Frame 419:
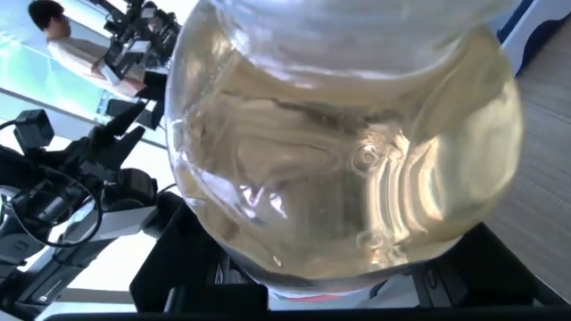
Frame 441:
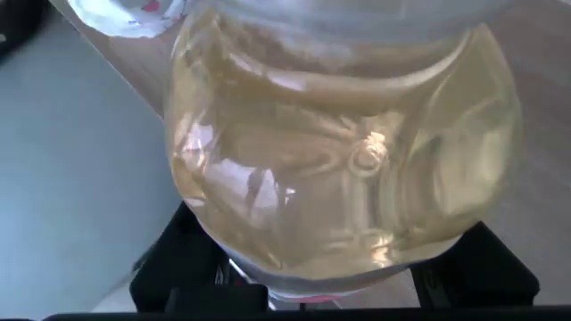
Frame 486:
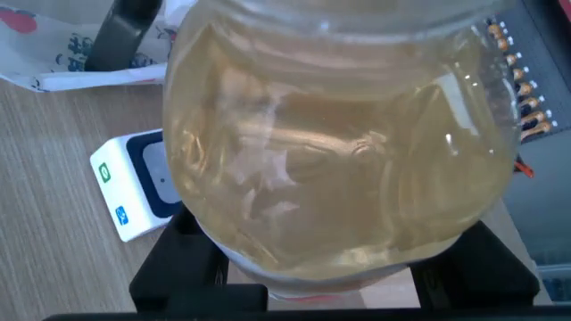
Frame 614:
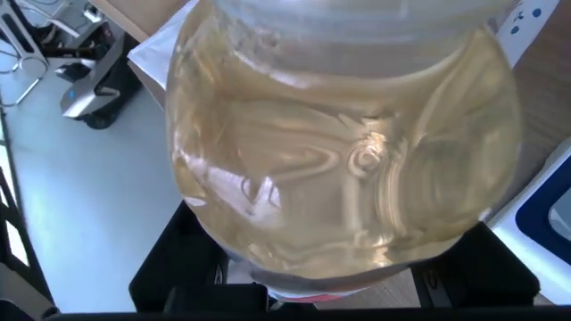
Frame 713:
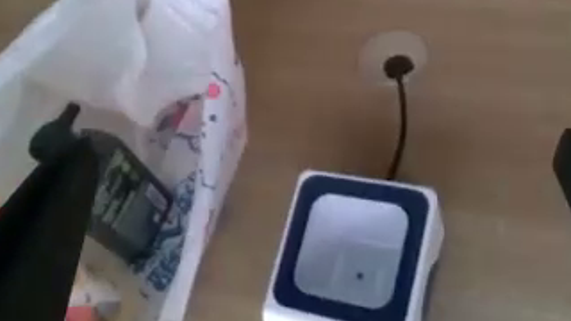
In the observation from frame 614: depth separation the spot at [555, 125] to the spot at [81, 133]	1356 mm.
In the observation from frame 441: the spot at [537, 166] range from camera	320 mm.
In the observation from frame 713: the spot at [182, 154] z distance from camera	496 mm.
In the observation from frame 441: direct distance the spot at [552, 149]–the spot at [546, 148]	5 mm.
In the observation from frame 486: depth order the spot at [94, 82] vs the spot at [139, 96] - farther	The spot at [139, 96].
